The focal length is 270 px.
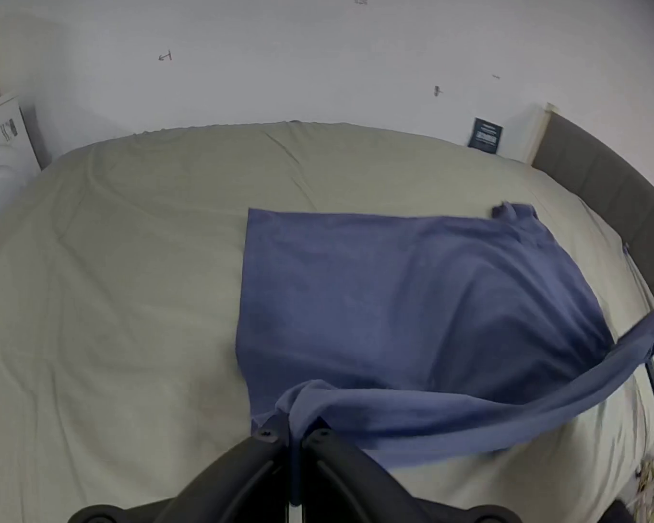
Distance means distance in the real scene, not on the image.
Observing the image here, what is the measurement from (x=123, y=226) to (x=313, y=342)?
349mm

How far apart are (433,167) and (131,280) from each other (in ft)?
2.338

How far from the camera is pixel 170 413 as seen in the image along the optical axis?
0.598 feet

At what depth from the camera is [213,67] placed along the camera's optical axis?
730mm

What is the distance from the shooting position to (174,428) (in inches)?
6.86

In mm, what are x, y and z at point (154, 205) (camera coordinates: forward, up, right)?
(395, 104, -286)

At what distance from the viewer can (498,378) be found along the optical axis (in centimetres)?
24.9

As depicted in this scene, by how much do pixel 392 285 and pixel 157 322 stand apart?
0.275 m

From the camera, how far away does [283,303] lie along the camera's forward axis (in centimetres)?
28.6

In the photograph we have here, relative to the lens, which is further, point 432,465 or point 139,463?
point 432,465

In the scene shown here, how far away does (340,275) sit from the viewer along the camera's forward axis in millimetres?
330

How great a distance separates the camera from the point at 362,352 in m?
0.258

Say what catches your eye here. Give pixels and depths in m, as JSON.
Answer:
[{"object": "shirt", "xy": [406, 288], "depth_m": 0.329}]

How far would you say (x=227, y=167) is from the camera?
1.698 feet

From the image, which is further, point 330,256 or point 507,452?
point 330,256

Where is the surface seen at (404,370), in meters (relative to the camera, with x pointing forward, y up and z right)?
(0.248, -0.105, 0.079)

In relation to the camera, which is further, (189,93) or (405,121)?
(405,121)

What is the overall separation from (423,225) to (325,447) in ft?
1.364
